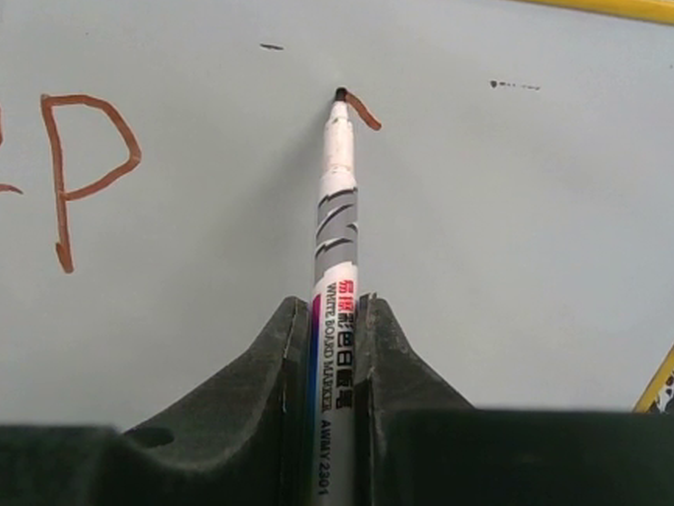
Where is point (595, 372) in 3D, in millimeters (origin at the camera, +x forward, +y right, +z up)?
(272, 106, -49)

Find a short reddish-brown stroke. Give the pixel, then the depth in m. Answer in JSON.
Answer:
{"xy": [366, 114], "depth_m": 0.196}

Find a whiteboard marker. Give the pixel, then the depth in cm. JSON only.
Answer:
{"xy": [335, 218], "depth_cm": 15.6}

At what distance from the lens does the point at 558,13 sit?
179mm

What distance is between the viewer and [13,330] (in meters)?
0.243

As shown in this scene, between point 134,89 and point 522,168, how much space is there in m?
0.118

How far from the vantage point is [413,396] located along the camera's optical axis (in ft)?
0.289

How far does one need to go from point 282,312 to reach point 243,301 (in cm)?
11.1

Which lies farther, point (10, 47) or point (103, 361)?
point (103, 361)

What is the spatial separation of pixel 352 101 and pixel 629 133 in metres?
0.087

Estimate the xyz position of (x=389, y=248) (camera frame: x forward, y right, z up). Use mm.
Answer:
(226, 18, 2)

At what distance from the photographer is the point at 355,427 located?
11.0 cm

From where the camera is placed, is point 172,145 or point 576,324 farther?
point 576,324

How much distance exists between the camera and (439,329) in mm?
251

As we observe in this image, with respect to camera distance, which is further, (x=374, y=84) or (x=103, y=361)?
(x=103, y=361)

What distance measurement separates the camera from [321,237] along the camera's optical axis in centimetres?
15.4

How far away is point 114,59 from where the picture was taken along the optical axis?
0.600 ft

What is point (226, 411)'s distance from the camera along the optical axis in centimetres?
8.4
